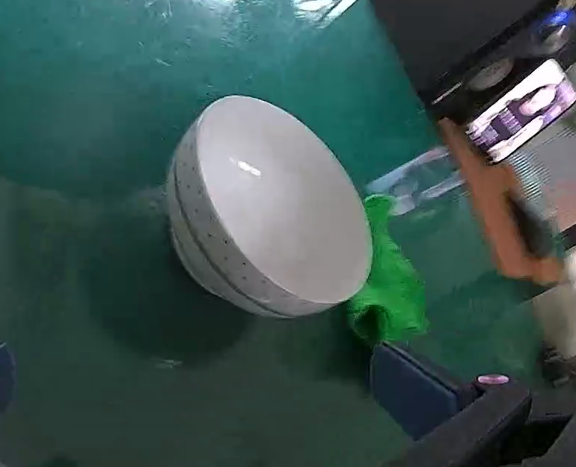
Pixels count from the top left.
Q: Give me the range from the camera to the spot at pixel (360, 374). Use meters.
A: Roughly 0.327 m
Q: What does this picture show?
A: A pale bowl sits on a glossy green surface near a bright green cloth, with a lit screen and other blurry items toward the right edge.
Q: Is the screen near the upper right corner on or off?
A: It is on.
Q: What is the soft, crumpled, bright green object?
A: It looks like a piece of cloth.
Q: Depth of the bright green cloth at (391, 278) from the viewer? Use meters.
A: Roughly 0.368 m
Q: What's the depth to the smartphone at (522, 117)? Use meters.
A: Roughly 0.653 m
